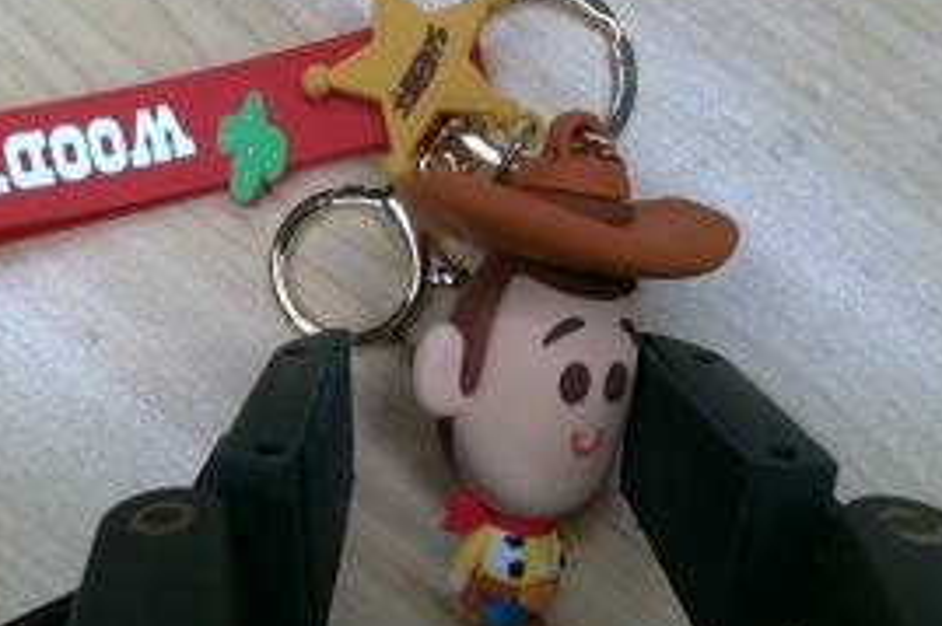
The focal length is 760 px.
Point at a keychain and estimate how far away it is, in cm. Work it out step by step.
Position in the image: (527, 361)
Opposite edges: (414, 381), (737, 229)
Size in the image = sqrt((737 - 414)**2 + (381 - 229)**2) = 357 px
Actual size ~ 3.9 cm
Distance = focal length * actual size / size in the image = 760 * 3.9 / 357 = 8.3 cm
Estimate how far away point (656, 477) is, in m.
0.088
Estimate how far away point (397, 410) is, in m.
0.114
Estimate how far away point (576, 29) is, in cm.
11.3
